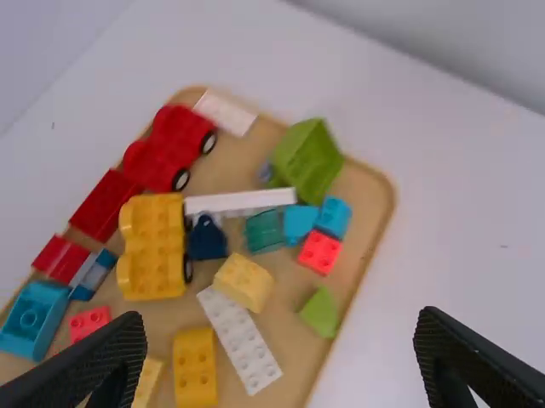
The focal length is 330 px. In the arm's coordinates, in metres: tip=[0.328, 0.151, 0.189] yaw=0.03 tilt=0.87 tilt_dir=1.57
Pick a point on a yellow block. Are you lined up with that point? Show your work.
Yellow block: at (243, 283)
Going straight down, the gripper lands at: (273, 345)
Error right in the picture ≈ -0.026 m
Error up in the picture ≈ 0.050 m
Picture right, in the arm's axes = (cos(yaw), sin(yaw)) = (cos(0.03), sin(0.03)) = (1.000, 0.030)
Picture up, in the arm's axes = (-sin(yaw), cos(yaw)) = (-0.030, 1.000)
Move = error right * picture right + error up * picture up = -0.026 * (1.000, 0.030) + 0.050 * (-0.030, 1.000) = (-0.028, 0.049) m
New position = tip + move = (0.328, 0.151) + (-0.028, 0.049) = (0.300, 0.200) m
Length of the move = sqrt((-0.028)^2 + 0.049^2) = 0.056 m
Lined up (within 0.02 m)? 0.056 >= 0.02, so no
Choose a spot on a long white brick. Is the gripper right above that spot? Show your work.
Long white brick: at (239, 201)
Going straight down, the gripper lands at: (273, 345)
Error right in the picture ≈ -0.030 m
Error up in the picture ≈ 0.120 m
Picture right, in the arm's axes = (cos(yaw), sin(yaw)) = (cos(0.03), sin(0.03)) = (1.000, 0.030)
Picture up, in the arm's axes = (-sin(yaw), cos(yaw)) = (-0.030, 1.000)
Move = error right * picture right + error up * picture up = -0.030 * (1.000, 0.030) + 0.120 * (-0.030, 1.000) = (-0.034, 0.119) m
New position = tip + move = (0.328, 0.151) + (-0.034, 0.119) = (0.294, 0.270) m
Length of the move = sqrt((-0.034)^2 + 0.119^2) = 0.124 m
Lined up (within 0.02 m)? 0.124 >= 0.02, so no
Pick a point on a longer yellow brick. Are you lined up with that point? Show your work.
Longer yellow brick: at (197, 369)
Going straight down, the gripper lands at: (273, 345)
Error right in the picture ≈ -0.063 m
Error up in the picture ≈ -0.018 m
Picture right, in the arm's axes = (cos(yaw), sin(yaw)) = (cos(0.03), sin(0.03)) = (1.000, 0.030)
Picture up, in the arm's axes = (-sin(yaw), cos(yaw)) = (-0.030, 1.000)
Move = error right * picture right + error up * picture up = -0.063 * (1.000, 0.030) + (-0.018) * (-0.030, 1.000) = (-0.062, -0.020) m
New position = tip + move = (0.328, 0.151) + (-0.062, -0.020) = (0.266, 0.131) m
Length of the move = sqrt((-0.062)^2 + (-0.020)^2) = 0.065 m
Lined up (within 0.02 m)? 0.065 >= 0.02, so no
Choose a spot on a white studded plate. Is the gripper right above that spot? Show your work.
White studded plate: at (239, 340)
Going straight down, the gripper lands at: (273, 345)
Error right in the picture ≈ -0.030 m
Error up in the picture ≈ 0.005 m
Picture right, in the arm's axes = (cos(yaw), sin(yaw)) = (cos(0.03), sin(0.03)) = (1.000, 0.030)
Picture up, in the arm's axes = (-sin(yaw), cos(yaw)) = (-0.030, 1.000)
Move = error right * picture right + error up * picture up = -0.030 * (1.000, 0.030) + 0.005 * (-0.030, 1.000) = (-0.030, 0.004) m
New position = tip + move = (0.328, 0.151) + (-0.030, 0.004) = (0.298, 0.155) m
Length of the move = sqrt((-0.030)^2 + 0.004^2) = 0.030 m
Lined up (within 0.02 m)? 0.030 >= 0.02, so no
